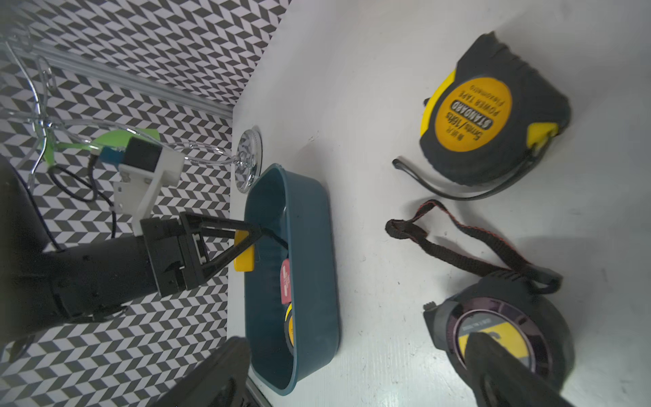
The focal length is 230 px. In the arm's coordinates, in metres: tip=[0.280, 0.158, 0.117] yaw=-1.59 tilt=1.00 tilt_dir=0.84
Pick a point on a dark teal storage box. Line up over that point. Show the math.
Dark teal storage box: at (288, 198)
Where the gripper would land: (431, 309)
Gap right in the image: about -0.141 m
Gap up in the image: about 0.080 m
Image right, in the arm's axes = (cos(yaw), sin(yaw)) = (cos(-1.59), sin(-1.59)) = (-0.019, -1.000)
Image up, in the arm's axes = (-sin(yaw), cos(yaw)) = (1.000, -0.019)
Move = gap right * image right + gap up * image up = -0.141 * (-0.019, -1.000) + 0.080 * (1.000, -0.019) = (0.083, 0.139) m
Target = tip + move = (0.280, 0.158) + (0.083, 0.139) = (0.363, 0.297) m
Length of the move = sqrt(0.083^2 + 0.139^2) = 0.162 m
Lined up to begin with (within 0.02 m)? 0.162 >= 0.02, so no
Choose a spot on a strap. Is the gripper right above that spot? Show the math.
Strap: at (401, 229)
Where the gripper would land: (431, 309)
Gap right in the image: about -0.026 m
Gap up in the image: about 0.048 m
Image right, in the arm's axes = (cos(yaw), sin(yaw)) = (cos(-1.59), sin(-1.59)) = (-0.019, -1.000)
Image up, in the arm's axes = (-sin(yaw), cos(yaw)) = (1.000, -0.019)
Move = gap right * image right + gap up * image up = -0.026 * (-0.019, -1.000) + 0.048 * (1.000, -0.019) = (0.048, 0.025) m
Target = tip + move = (0.280, 0.158) + (0.048, 0.025) = (0.328, 0.183) m
Length of the move = sqrt(0.048^2 + 0.025^2) = 0.054 m
Lined up (within 0.02 m)? 0.054 >= 0.02, so no
